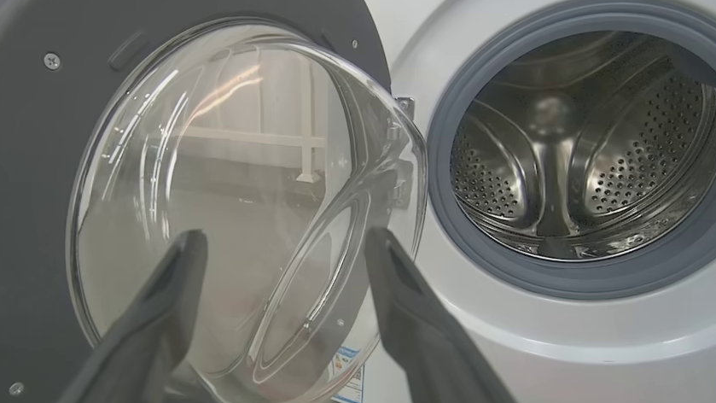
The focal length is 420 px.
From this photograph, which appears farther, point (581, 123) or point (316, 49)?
point (581, 123)

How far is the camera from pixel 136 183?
221 millimetres

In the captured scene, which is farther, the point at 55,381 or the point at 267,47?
the point at 267,47

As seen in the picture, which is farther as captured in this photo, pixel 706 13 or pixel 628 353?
pixel 628 353

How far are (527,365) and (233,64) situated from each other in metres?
0.527

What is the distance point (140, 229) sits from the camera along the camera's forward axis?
22.6 cm

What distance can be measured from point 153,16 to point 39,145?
91mm

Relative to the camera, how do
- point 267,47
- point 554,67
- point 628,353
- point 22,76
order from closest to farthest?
point 22,76 < point 267,47 < point 628,353 < point 554,67

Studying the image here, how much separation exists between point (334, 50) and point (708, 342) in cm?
51.2

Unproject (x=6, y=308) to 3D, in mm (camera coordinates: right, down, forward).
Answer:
(-166, 53, 176)

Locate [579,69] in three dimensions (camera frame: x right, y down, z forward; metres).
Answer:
(0.360, -0.217, 0.735)

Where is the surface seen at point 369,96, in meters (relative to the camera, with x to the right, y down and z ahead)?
(0.010, -0.090, 0.358)

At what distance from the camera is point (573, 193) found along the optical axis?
2.746 ft

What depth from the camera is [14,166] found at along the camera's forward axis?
16.7 cm

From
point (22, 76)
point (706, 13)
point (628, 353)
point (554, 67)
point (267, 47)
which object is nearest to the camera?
point (22, 76)

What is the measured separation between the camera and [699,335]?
52.6cm

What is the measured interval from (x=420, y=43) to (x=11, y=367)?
0.469 metres

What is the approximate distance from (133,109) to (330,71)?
0.570 ft

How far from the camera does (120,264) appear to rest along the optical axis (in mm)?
223

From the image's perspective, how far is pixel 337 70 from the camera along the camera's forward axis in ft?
1.119

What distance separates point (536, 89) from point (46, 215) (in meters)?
0.781

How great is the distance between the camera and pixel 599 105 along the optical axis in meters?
0.764

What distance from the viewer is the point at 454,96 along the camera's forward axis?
1.642 ft
